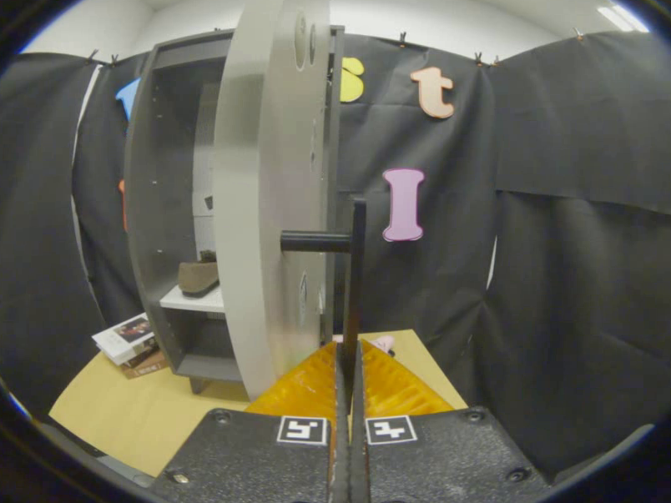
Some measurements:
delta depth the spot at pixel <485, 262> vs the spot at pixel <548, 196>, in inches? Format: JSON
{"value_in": 14.2}

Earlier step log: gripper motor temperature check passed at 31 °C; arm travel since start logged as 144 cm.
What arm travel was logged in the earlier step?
The arm travel was logged as 144 cm.

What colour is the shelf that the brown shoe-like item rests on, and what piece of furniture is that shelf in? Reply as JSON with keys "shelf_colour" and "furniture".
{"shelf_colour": "white", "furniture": "cabinet"}

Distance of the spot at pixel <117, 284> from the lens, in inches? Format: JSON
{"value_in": 33.0}

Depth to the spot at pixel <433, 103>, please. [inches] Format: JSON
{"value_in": 34.5}

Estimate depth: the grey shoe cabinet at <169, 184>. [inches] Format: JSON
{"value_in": 20.9}

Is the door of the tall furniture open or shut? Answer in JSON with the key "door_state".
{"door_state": "open"}

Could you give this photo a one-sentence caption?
A robot gripper with orange fingers reaches a black handle on a grey cabinet, with colourful letters hung on black curtains behind.

